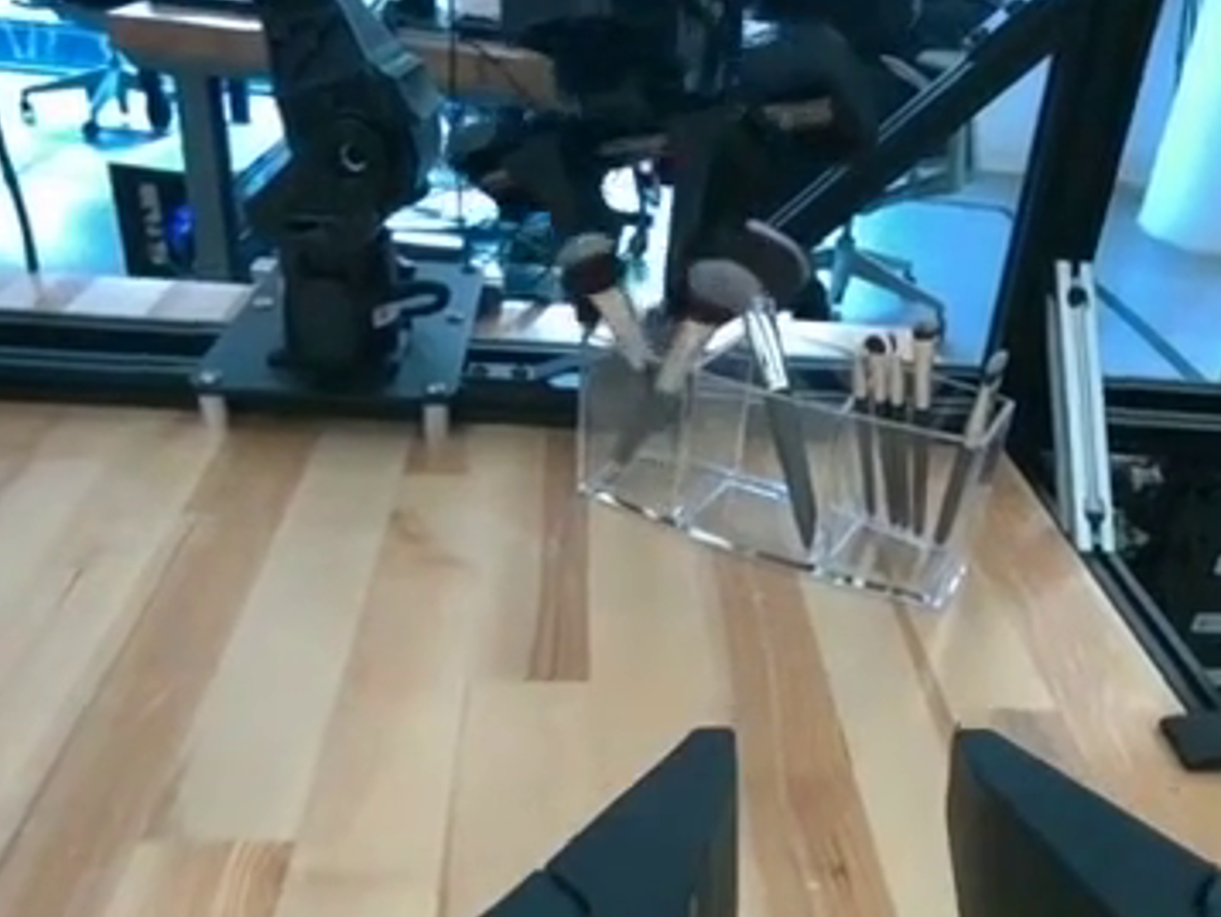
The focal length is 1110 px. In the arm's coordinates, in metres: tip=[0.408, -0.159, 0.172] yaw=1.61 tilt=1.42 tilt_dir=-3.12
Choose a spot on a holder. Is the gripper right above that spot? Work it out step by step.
Holder: at (747, 463)
Going straight down, the gripper lands: below the picture
Gap right in the picture ≈ -0.002 m
Gap up in the picture ≈ 0.375 m
Picture right, in the arm's axes = (cos(yaw), sin(yaw)) = (cos(1.61), sin(1.61)) = (-0.039, 0.999)
Picture up, in the arm's axes = (-sin(yaw), cos(yaw)) = (-0.999, -0.039)
Move = gap right * picture right + gap up * picture up = -0.002 * (-0.039, 0.999) + 0.375 * (-0.999, -0.039) = (-0.375, -0.017) m
Goal = tip + move = (0.408, -0.159) + (-0.375, -0.017) = (0.033, -0.176) m
Length of the move = sqrt((-0.375)^2 + (-0.017)^2) = 0.375 m
Lined up (within 0.02 m)? 0.375 >= 0.02, so no
